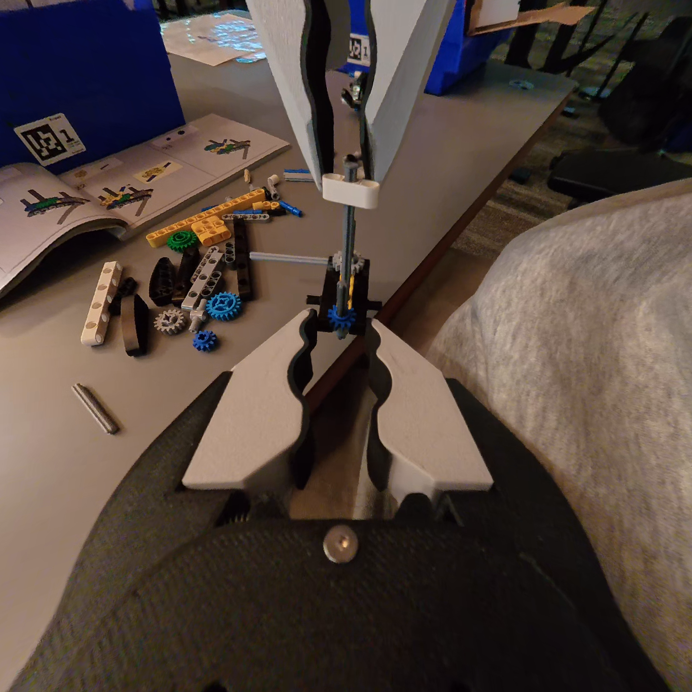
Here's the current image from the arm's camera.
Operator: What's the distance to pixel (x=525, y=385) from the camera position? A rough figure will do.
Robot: roughly 9 cm
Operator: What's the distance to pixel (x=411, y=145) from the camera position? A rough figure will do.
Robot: roughly 32 cm
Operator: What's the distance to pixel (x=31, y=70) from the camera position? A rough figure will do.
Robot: roughly 23 cm
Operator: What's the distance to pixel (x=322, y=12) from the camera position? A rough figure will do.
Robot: roughly 9 cm
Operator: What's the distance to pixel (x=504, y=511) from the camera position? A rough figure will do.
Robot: roughly 6 cm
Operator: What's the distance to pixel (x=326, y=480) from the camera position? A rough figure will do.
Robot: roughly 15 cm
